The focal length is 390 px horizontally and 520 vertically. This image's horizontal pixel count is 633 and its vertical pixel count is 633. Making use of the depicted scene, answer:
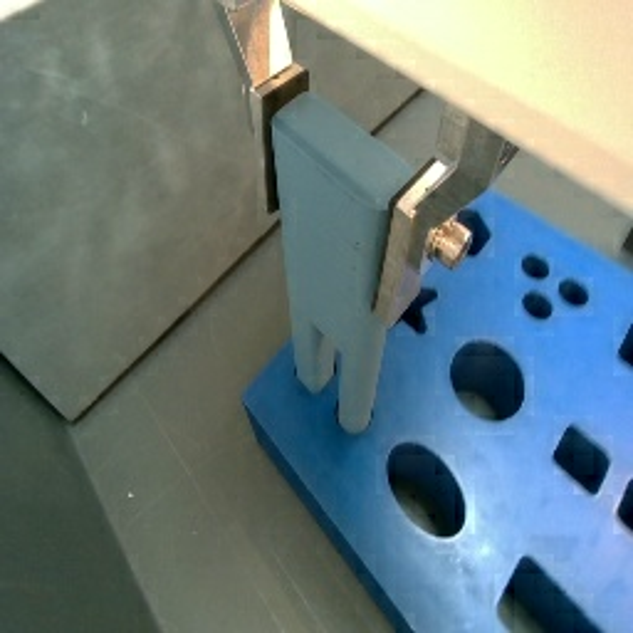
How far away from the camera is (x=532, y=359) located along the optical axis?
236 mm

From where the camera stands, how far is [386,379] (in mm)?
241

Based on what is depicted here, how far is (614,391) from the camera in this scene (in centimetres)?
22.1

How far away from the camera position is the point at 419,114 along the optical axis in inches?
17.64

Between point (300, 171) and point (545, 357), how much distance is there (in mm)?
191

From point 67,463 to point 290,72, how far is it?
10.25 inches

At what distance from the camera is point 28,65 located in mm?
284

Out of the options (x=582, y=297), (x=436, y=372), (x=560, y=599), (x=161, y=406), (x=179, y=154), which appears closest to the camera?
(x=560, y=599)

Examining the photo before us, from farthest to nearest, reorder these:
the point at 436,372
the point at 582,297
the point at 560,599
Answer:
the point at 582,297
the point at 436,372
the point at 560,599

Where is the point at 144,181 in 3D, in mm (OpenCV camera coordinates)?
(-137, -86, 322)

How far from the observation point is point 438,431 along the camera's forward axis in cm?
22.2

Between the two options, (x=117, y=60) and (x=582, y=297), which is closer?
(x=582, y=297)

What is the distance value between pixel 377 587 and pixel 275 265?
0.226 meters

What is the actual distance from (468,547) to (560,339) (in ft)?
0.390

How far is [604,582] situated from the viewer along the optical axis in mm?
180

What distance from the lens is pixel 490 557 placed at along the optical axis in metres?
0.189

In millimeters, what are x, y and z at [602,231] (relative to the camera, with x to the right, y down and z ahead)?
(261, -59, 341)

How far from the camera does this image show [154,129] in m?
0.324

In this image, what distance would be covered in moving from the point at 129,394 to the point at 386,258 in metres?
0.263

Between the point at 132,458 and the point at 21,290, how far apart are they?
12.4 cm

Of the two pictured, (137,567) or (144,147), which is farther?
(144,147)

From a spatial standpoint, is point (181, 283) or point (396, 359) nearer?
point (396, 359)

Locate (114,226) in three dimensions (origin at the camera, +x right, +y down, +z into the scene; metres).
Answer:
(-0.157, -0.057, 0.312)
